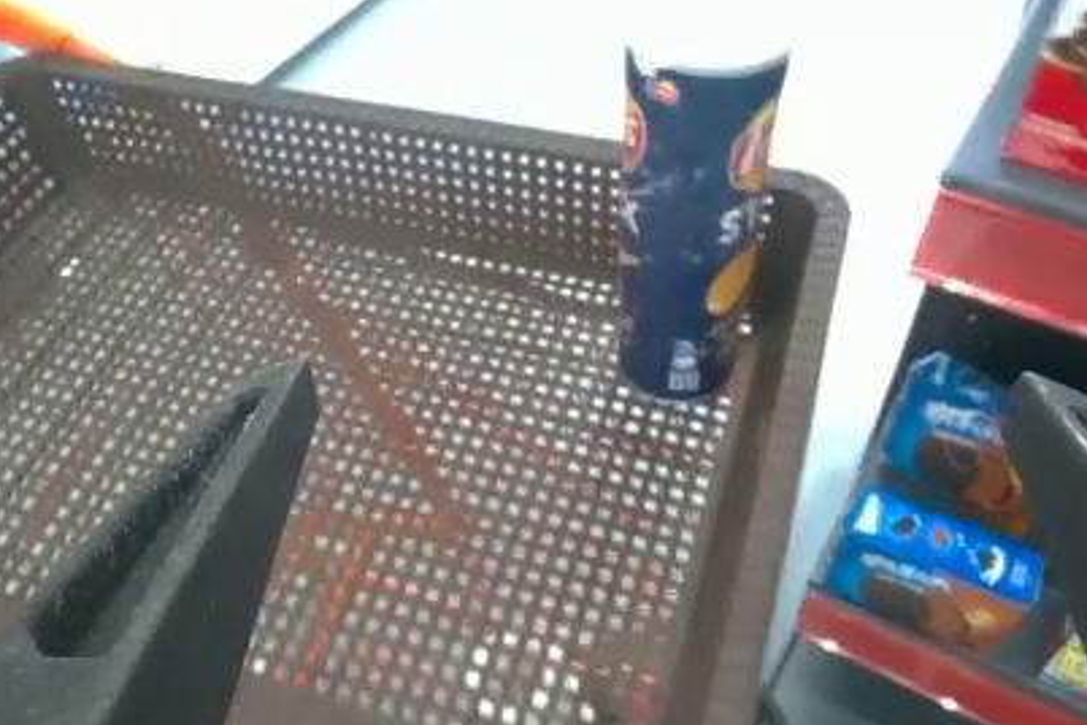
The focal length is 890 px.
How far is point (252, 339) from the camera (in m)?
0.521
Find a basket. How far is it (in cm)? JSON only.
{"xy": [131, 358], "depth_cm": 51.5}
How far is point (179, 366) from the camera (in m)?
0.510
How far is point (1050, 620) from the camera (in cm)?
67.0
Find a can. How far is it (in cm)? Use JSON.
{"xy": [690, 223], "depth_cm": 37.8}
